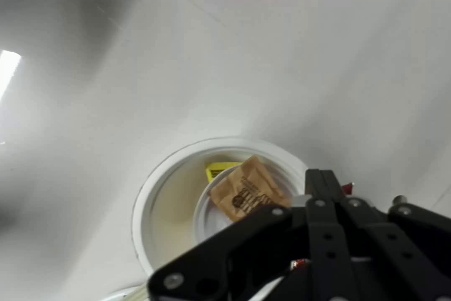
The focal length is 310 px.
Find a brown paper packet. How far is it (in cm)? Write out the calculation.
Position in the image: (247, 192)
Opposite edges: (226, 216), (273, 178)
Size in the image = √((273 - 226)² + (216 - 178)²) = 60 px
Physical size ≈ 4.6 cm
Depth = focal length × physical size / size in the image = 310 × 4.6 / 60 = 23.8 cm
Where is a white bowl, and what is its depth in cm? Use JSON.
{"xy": [170, 217], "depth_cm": 25.5}
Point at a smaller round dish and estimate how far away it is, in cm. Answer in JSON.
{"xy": [214, 224], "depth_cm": 23.8}
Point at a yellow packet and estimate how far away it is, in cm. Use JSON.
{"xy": [216, 167], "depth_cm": 25.0}
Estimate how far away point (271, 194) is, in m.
0.239
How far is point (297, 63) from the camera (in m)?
0.257
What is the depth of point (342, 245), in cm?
9.4
